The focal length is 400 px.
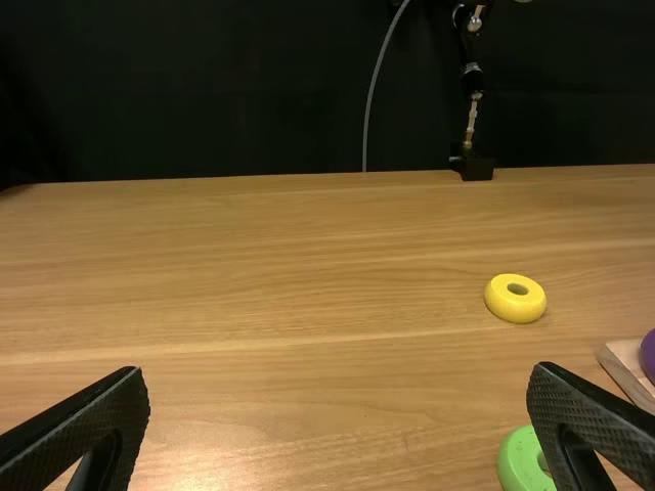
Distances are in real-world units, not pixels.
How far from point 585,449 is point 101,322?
0.349 meters

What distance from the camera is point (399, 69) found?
635mm

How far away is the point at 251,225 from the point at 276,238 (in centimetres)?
4.7

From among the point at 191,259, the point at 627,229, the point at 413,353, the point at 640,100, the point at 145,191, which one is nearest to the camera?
the point at 413,353

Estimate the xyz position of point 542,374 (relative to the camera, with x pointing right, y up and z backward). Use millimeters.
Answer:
(40, -25, -75)

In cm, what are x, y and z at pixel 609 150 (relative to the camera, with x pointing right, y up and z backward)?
(52.1, 17.4, -74.2)

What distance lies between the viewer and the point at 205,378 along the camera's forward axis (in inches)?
10.91

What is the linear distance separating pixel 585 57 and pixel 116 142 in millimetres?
786

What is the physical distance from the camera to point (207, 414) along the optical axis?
0.830 ft

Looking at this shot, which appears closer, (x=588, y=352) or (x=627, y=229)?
(x=588, y=352)

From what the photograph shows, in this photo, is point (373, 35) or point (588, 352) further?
point (373, 35)

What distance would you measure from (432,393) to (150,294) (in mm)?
254

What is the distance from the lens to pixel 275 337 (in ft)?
1.027

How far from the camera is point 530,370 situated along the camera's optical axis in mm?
284

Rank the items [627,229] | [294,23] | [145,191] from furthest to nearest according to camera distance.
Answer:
1. [294,23]
2. [145,191]
3. [627,229]

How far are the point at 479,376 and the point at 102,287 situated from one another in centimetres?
33.0

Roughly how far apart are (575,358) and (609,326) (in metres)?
0.057

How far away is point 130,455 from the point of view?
0.245 feet

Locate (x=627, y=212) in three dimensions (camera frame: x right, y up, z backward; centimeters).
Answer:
(37.6, 4.0, -50.1)

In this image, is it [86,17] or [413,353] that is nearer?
[413,353]

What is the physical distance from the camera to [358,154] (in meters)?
0.702

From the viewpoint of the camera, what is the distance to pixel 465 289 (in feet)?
1.194

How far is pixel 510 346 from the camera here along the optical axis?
30.5cm
